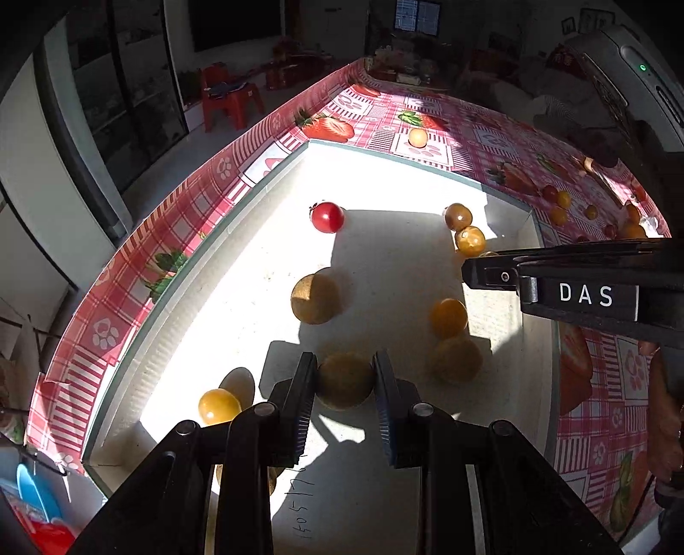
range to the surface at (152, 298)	5.3 inches
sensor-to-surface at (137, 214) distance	40.6 inches
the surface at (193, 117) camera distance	57.4 inches
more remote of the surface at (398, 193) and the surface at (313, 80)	the surface at (313, 80)
